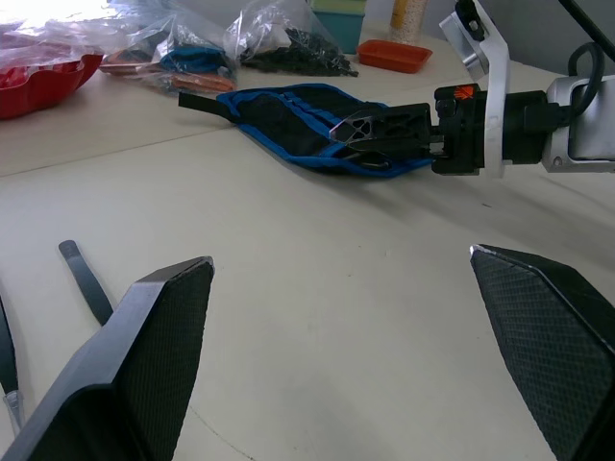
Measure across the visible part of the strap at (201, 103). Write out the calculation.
Physical span ≈ 5.4 cm
Endpoints: (179, 97), (231, 113)
Span in the image = √((231 − 179)² + (113 − 97)²) = 54 px
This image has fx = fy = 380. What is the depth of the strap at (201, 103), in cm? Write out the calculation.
Depth = focal length × physical span ÷ span in the image = 380 × 5.4 ÷ 54 = 38.0 cm
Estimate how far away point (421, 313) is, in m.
0.198
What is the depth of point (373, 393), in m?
0.161
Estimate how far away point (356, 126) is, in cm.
28.6
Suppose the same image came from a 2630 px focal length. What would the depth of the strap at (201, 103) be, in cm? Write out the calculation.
Depth = focal length × physical span ÷ span in the image = 2630 × 5.4 ÷ 54 = 263.0 cm
